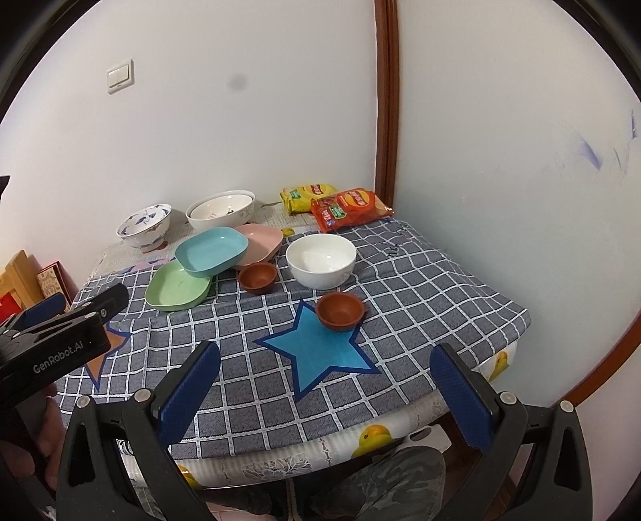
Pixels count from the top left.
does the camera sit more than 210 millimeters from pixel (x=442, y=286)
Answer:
Yes.
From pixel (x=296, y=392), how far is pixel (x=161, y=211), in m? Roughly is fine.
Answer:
It comes to 0.64 meters.
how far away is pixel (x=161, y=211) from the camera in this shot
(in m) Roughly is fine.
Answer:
The camera is 0.60 meters from pixel (x=161, y=211).
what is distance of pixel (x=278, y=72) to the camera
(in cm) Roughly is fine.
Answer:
It's 52 centimeters away.
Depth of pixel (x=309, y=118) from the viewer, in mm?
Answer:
The depth is 640 millimeters.
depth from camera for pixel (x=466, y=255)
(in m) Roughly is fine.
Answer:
Its depth is about 0.57 meters.
